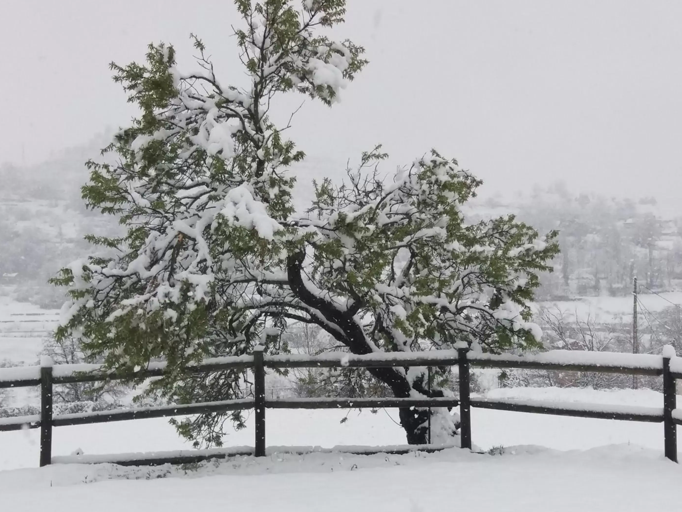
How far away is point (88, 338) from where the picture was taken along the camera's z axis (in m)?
5.57

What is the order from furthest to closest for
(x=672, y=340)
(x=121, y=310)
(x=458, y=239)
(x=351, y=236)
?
(x=672, y=340)
(x=458, y=239)
(x=351, y=236)
(x=121, y=310)

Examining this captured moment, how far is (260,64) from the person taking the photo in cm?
642

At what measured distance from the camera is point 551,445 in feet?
52.7

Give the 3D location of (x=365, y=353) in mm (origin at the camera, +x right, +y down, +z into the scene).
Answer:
(341, 1382, 7187)

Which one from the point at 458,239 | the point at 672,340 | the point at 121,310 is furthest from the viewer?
the point at 672,340

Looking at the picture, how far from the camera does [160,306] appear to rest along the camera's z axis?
16.1 feet

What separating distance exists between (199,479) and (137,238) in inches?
102

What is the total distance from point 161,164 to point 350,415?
20134 millimetres

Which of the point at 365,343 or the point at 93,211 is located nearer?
the point at 93,211

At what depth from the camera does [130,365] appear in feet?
16.8

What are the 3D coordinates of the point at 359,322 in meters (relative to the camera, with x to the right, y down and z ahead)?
(0.29, 1.01, 7.67)

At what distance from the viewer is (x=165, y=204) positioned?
585 centimetres

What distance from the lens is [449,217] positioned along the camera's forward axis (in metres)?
6.68

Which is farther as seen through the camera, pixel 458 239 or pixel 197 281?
pixel 458 239

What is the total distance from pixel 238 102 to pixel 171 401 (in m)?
4.46

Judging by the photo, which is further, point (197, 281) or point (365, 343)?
point (365, 343)

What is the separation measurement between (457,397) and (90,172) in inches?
197

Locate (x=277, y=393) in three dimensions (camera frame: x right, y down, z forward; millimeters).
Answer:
(-5590, 12135, 45015)

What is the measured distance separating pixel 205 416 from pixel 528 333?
178 inches

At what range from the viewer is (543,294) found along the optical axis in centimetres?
6287

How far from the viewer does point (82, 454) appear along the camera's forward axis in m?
6.18

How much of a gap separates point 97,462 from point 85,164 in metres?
3.40
